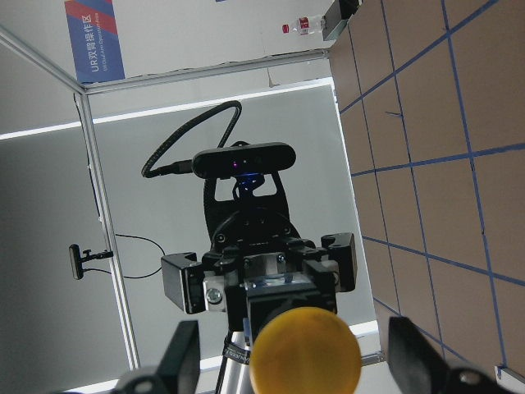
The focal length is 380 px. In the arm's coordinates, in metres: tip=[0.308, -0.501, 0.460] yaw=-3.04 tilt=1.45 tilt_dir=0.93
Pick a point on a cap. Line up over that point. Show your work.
Cap: pixel (305, 348)
Where the gripper would land: right of the image
Gap right in the image ≈ 0.011 m (measured in the arm's xy plane; from this camera angle, the point appears left of the landing spot)
Gap up in the image ≈ 0.015 m
Image right, in the arm's axes = (cos(yaw), sin(yaw)) = (cos(-3.04), sin(-3.04)) = (-0.995, -0.101)
Image up, in the arm's axes = (-sin(yaw), cos(yaw)) = (0.101, -0.995)
Move = gap right * image right + gap up * image up = 0.011 * (-0.995, -0.101) + 0.015 * (0.101, -0.995) = (-0.009, -0.016) m
New position = tip + move = (0.308, -0.501) + (-0.009, -0.016) = (0.299, -0.517) m
Length of the move = sqrt((-0.009)^2 + (-0.016)^2) = 0.018 m
Already lined up (within 0.02 m)? 0.018 < 0.02, so yes
